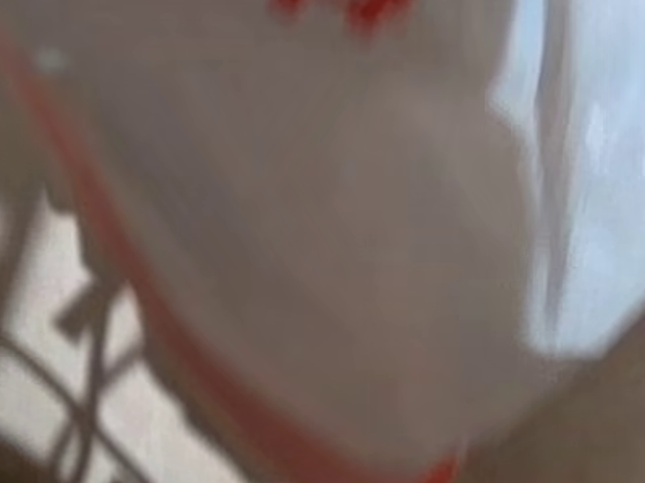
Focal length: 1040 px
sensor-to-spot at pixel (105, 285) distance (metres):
0.41
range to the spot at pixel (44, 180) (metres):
0.40
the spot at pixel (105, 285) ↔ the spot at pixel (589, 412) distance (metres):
0.20
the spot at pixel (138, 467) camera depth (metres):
0.42
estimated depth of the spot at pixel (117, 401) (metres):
0.41
